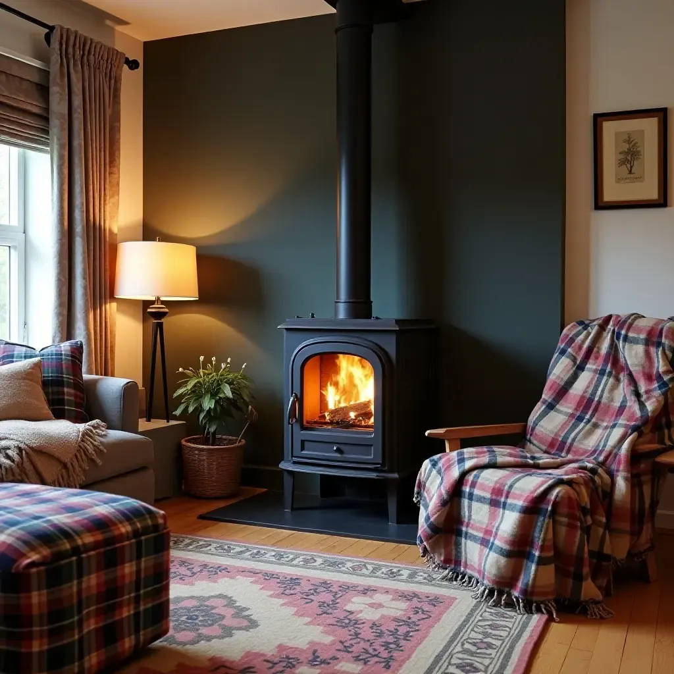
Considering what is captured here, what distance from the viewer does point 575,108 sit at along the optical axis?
376cm

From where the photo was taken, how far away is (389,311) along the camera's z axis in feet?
13.3

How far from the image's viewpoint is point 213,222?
4.52m

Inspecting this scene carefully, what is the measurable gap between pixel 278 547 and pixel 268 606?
70 cm

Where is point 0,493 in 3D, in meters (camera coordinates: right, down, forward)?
(-0.96, 0.45, 2.31)

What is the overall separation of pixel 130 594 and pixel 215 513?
169cm

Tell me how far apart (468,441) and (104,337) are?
1923 mm

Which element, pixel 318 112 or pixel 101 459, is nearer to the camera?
pixel 101 459

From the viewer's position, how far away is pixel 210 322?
4.52 metres

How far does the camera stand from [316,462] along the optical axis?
370 centimetres

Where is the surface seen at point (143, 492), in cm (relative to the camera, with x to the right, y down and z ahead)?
(-81, 65, 336)

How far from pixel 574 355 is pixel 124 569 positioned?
207 centimetres

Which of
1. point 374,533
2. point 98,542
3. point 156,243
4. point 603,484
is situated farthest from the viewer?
point 156,243

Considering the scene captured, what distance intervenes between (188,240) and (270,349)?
2.66ft

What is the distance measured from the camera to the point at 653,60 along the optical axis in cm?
361

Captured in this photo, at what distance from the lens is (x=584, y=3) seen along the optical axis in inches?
147

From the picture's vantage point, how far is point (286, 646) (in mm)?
2301

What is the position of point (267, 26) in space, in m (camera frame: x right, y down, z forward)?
(-0.37, -1.67, 4.33)

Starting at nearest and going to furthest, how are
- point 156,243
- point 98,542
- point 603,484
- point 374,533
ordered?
point 98,542, point 603,484, point 374,533, point 156,243

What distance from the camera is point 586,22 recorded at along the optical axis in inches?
147

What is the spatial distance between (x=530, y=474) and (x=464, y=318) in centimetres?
129

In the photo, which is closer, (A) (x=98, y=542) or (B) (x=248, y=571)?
(A) (x=98, y=542)

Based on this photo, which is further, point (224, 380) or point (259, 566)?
point (224, 380)
